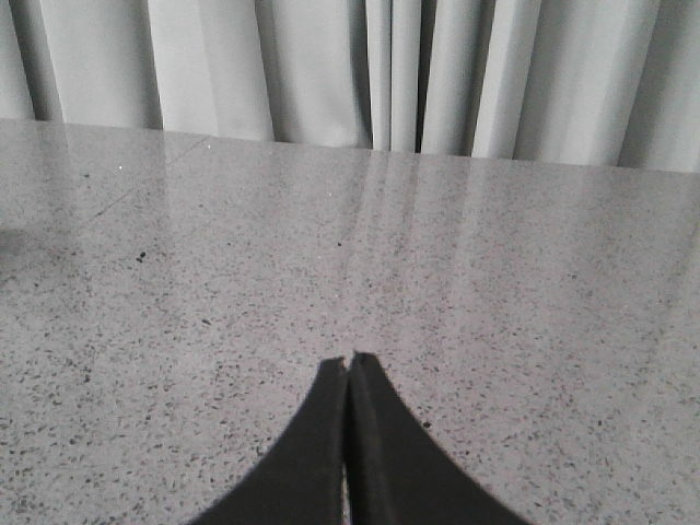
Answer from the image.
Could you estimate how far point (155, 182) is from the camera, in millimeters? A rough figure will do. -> 466mm
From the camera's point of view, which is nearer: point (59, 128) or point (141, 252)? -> Point (141, 252)
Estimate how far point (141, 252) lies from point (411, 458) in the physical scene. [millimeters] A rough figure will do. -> 311mm
